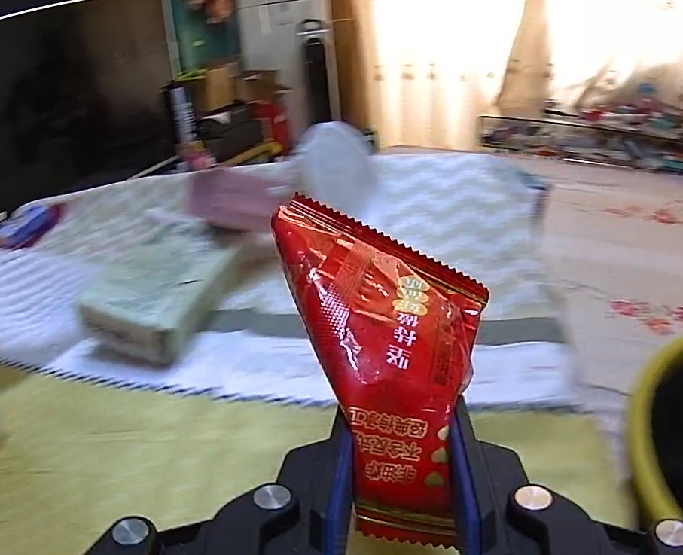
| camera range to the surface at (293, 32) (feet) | 7 |
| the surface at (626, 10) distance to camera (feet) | 6 |
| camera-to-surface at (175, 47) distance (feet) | 6 |
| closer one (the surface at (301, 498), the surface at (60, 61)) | surface at (301, 498) |
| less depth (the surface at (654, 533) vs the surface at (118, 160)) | surface at (654, 533) |
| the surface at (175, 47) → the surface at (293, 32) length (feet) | 2 |
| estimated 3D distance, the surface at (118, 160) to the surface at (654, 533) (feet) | 7 |
